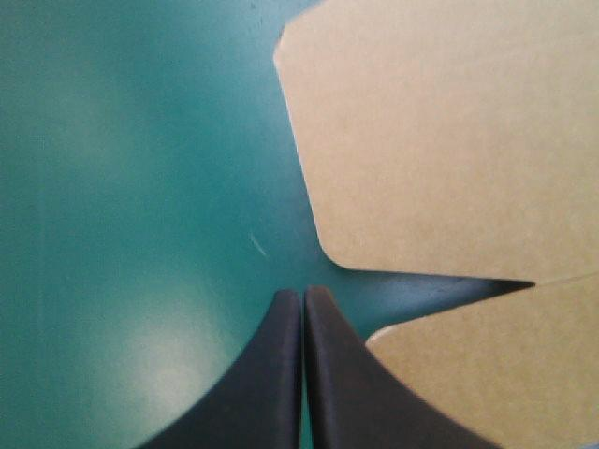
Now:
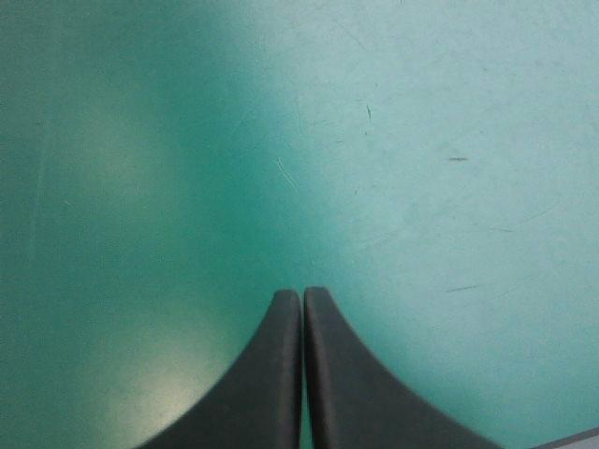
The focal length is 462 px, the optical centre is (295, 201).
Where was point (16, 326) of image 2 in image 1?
[37, 391]
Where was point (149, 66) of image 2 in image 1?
[127, 149]
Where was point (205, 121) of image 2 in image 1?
[183, 200]
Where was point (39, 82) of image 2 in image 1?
[27, 167]
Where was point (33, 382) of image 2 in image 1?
[59, 436]
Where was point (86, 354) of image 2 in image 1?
[101, 410]
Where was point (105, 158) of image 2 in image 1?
[97, 238]
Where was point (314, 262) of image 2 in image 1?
hidden
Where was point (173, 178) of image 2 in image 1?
[159, 254]
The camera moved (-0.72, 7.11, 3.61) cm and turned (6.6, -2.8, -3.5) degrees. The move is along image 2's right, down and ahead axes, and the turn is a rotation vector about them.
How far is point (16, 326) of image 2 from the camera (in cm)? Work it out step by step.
Match in image 1: (37, 391)
Lens distortion: small
Without the rotation = (37, 391) rotated by (-6.6, 2.8, 3.5) degrees = (40, 434)
Shift in y = 434 − 326 = 108 px
Pixels from centre = 434 − 201 = 233 px
Depth = (focal length × move down − pixels from centre × move ahead) ÷ shift = (462 × 7.11 − 233 × 3.61) ÷ 108 = (3284.82 − 841.13) ÷ 108 = 2443.69 ÷ 108 = 22.6 cm
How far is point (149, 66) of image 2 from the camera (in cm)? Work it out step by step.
Match in image 1: (127, 149)
Lens distortion: small
Without the rotation = (127, 149) rotated by (-6.6, 2.8, 3.5) degrees = (155, 194)
Shift in y = 194 − 66 = 128 px
Pixels from centre = 194 − 201 = -7 px
Depth = (focal length × move down − pixels from centre × move ahead) ÷ shift = (462 × 7.11 − (-7) × 3.61) ÷ 128 = (3284.82 − (-25.27)) ÷ 128 = 3310.09 ÷ 128 = 25.9 cm
